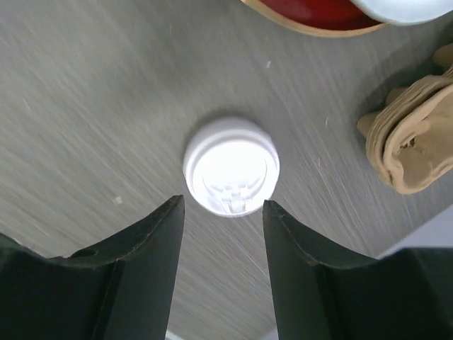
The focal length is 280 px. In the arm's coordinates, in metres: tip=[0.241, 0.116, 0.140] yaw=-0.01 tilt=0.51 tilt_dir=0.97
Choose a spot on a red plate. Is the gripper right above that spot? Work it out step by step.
Red plate: pixel (324, 14)
Spot straight below the gripper: (183, 130)
Error right in the picture ≈ 0.125 m
Error up in the picture ≈ 0.098 m
Picture right, in the arm's axes = (cos(yaw), sin(yaw)) = (cos(-0.01), sin(-0.01)) = (1.000, -0.010)
Picture up, in the arm's axes = (-sin(yaw), cos(yaw)) = (0.010, 1.000)
Move = error right × picture right + error up × picture up = 0.125 × (1.000, -0.010) + 0.098 × (0.010, 1.000) = (0.126, 0.097) m
New position = tip + move = (0.241, 0.116) + (0.126, 0.097) = (0.367, 0.213) m
Length of the move = √(0.126² + 0.097²) = 0.159 m
Lined up (within 0.02 m)? 0.159 ≥ 0.02, so no
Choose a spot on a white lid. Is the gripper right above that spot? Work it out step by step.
White lid: pixel (231, 164)
Spot straight below the gripper: (183, 130)
Error right in the picture ≈ 0.036 m
Error up in the picture ≈ -0.024 m
Picture right, in the arm's axes = (cos(yaw), sin(yaw)) = (cos(-0.01), sin(-0.01)) = (1.000, -0.010)
Picture up, in the arm's axes = (-sin(yaw), cos(yaw)) = (0.010, 1.000)
Move = error right × picture right + error up × picture up = 0.036 × (1.000, -0.010) + (-0.024) × (0.010, 1.000) = (0.036, -0.024) m
New position = tip + move = (0.241, 0.116) + (0.036, -0.024) = (0.277, 0.092) m
Length of the move = √(0.036² + (-0.024)²) = 0.043 m
Lined up (within 0.02 m)? 0.043 ≥ 0.02, so no
